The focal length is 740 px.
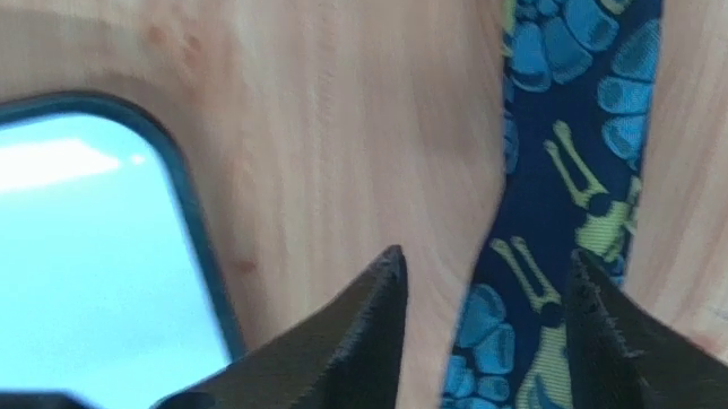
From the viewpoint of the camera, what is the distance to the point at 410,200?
21.3 cm

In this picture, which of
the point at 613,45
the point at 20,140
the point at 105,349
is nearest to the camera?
the point at 613,45

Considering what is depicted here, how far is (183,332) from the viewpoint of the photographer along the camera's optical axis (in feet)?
0.75

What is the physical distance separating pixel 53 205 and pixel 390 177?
0.09 metres

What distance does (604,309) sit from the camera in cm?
10.5

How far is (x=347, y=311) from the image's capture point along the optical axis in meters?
0.11

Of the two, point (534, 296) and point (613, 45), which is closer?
point (613, 45)

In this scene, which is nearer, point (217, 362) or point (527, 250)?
point (527, 250)

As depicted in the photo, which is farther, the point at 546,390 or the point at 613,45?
the point at 546,390

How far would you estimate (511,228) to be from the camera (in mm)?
199

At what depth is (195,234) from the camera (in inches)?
8.52

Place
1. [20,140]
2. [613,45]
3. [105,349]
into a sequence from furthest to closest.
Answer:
[105,349] > [20,140] > [613,45]

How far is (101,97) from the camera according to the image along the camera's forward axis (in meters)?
0.20

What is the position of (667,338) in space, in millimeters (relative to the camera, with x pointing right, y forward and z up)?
(41, 94, -18)

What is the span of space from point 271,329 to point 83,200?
0.08 metres

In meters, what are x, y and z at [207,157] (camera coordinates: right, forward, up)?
(-0.045, 0.229, 0.014)

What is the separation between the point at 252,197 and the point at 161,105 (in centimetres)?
3.7

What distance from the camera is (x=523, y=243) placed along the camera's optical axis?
198mm

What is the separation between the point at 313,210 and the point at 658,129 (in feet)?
0.34

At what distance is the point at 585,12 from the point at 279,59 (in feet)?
0.28

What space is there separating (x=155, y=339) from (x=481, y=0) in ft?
0.44

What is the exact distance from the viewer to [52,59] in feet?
0.75

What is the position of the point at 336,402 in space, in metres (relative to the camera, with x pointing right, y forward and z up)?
(-0.003, 0.080, -0.021)
